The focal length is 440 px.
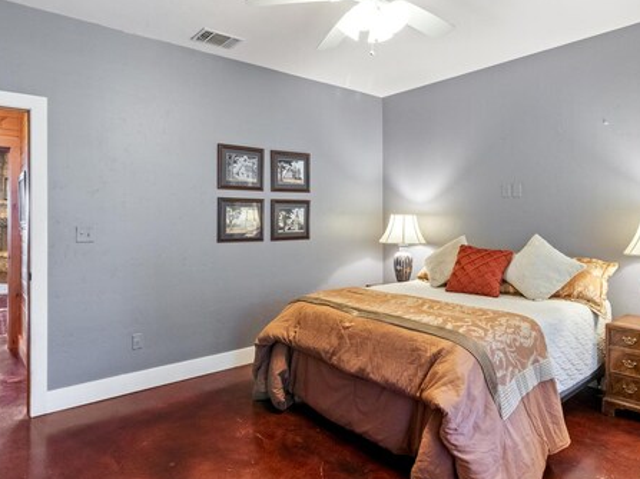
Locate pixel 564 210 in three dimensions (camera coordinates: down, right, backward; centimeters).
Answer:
(-23, 197, -356)

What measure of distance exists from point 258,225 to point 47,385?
6.45 ft

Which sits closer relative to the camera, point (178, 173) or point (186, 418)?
point (186, 418)

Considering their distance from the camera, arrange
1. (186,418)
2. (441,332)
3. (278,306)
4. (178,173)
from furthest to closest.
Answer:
(278,306) → (178,173) → (186,418) → (441,332)

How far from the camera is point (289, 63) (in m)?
3.85

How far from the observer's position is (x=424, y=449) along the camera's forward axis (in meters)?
1.95

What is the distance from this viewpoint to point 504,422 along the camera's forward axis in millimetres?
1991

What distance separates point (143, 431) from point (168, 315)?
3.17 feet

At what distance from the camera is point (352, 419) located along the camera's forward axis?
8.33ft

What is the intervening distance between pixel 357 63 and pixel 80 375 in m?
3.32

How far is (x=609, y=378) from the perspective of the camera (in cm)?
290

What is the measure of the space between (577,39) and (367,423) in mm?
3226

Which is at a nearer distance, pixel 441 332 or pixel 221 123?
pixel 441 332

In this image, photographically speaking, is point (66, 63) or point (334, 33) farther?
point (66, 63)

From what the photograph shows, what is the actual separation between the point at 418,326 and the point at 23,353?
146 inches

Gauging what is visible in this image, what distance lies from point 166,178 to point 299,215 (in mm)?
1331

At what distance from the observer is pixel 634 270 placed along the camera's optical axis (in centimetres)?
319

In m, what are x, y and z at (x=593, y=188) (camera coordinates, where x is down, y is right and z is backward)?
(-0.40, 2.10, -3.40)

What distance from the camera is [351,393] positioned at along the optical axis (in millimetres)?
2562

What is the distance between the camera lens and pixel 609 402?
9.48ft

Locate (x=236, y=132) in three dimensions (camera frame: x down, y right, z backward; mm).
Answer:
(-935, -723, -3805)

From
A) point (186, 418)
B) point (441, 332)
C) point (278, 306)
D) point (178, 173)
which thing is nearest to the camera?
point (441, 332)

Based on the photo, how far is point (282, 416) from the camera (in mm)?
2919
